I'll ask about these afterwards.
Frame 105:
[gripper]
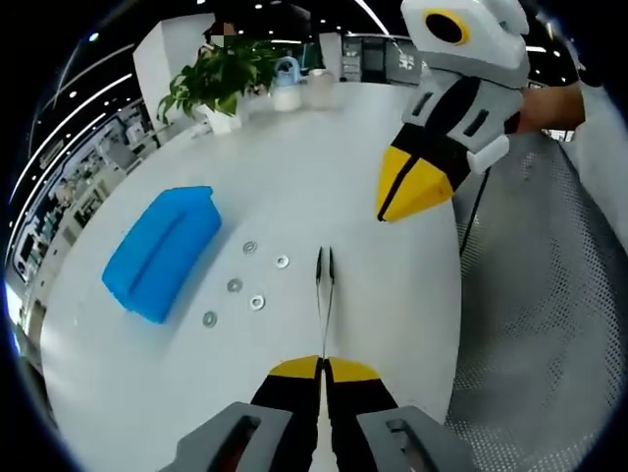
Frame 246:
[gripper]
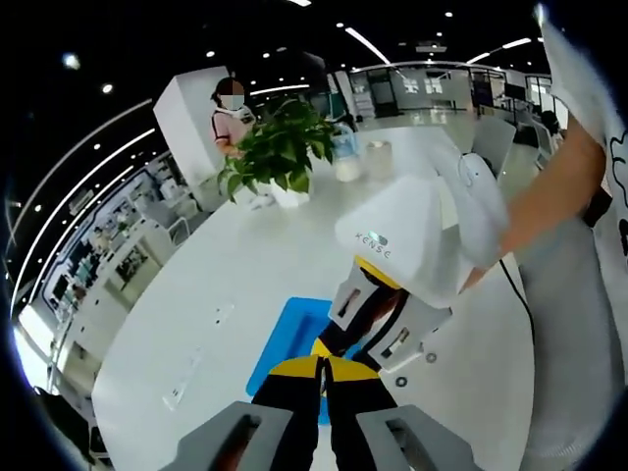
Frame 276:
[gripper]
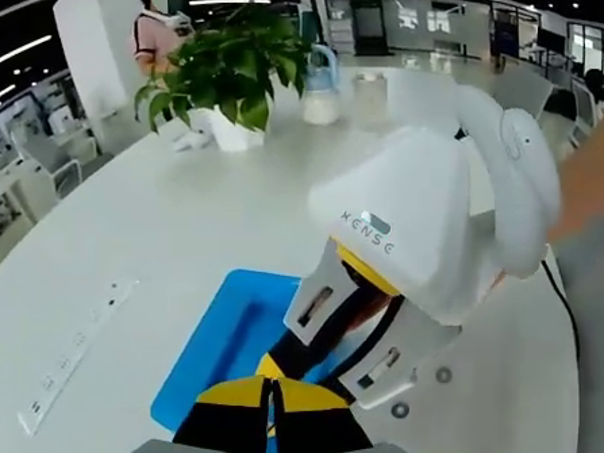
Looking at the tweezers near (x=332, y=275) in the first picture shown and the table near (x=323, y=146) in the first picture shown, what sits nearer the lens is the tweezers.
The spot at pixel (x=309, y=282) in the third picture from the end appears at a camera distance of 195 mm.
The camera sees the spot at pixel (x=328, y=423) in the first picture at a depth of 121 mm.
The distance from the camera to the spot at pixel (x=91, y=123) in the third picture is 1975 mm.
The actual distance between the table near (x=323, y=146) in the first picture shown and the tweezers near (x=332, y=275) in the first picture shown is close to 282 mm.
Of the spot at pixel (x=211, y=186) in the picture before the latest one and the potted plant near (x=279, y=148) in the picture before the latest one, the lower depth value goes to the potted plant near (x=279, y=148) in the picture before the latest one.
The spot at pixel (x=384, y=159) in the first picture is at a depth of 132 mm.
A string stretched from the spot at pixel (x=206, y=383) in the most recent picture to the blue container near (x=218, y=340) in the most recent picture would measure 48 mm.
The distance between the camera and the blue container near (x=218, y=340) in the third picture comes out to 270 mm.
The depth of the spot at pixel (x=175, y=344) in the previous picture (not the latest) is 386 mm.
